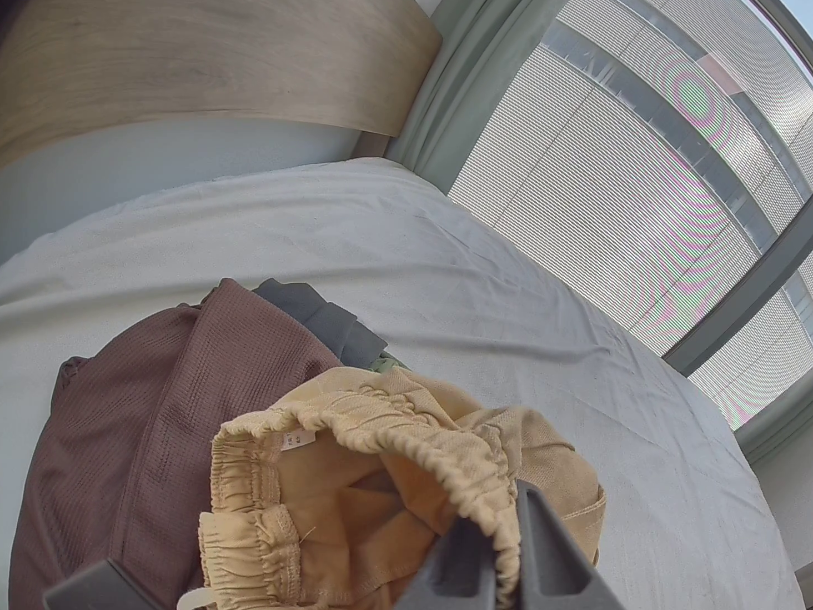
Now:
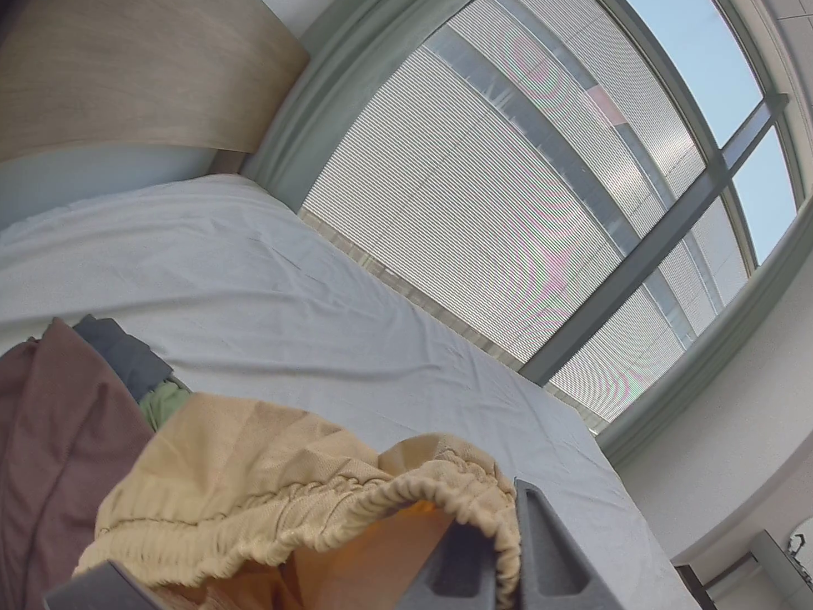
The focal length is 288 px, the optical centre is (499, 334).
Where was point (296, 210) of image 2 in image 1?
[445, 195]
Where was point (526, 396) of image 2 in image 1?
[679, 388]
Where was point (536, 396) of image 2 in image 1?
[686, 389]
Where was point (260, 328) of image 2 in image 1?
[453, 303]
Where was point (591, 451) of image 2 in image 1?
[735, 451]
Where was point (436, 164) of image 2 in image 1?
[585, 140]
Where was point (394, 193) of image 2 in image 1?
[543, 171]
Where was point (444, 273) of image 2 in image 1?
[594, 254]
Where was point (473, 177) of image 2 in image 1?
[623, 153]
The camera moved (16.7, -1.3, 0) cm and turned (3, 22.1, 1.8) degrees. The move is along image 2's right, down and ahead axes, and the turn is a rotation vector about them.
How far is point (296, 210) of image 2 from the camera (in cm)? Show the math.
Same point in image 1: (445, 195)
Lens distortion: too large to triangulate
Estimated depth ≈ 86.8 cm
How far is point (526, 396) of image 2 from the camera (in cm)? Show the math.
Same point in image 1: (679, 388)
Lens distortion: too large to triangulate
Estimated depth ≈ 120.8 cm
